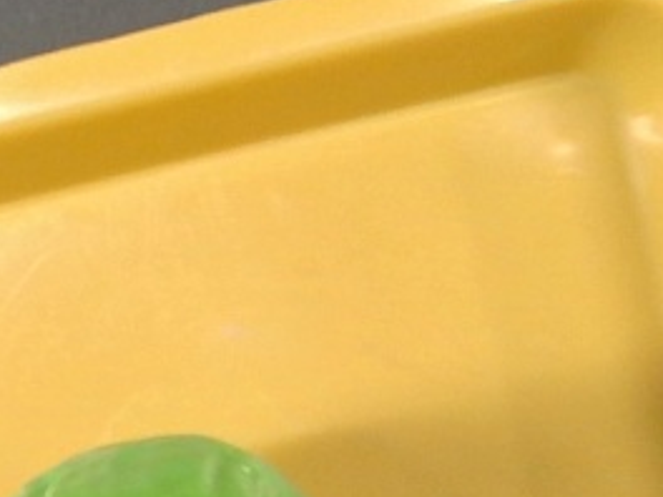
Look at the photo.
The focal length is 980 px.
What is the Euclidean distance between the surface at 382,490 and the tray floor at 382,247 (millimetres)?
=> 59 millimetres
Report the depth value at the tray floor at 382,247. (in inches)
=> 9.4 inches
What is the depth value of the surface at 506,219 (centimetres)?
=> 24.1 centimetres
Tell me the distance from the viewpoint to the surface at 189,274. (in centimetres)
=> 23.2 centimetres
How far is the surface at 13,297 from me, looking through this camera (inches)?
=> 8.9 inches
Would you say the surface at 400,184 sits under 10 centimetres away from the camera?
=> nope
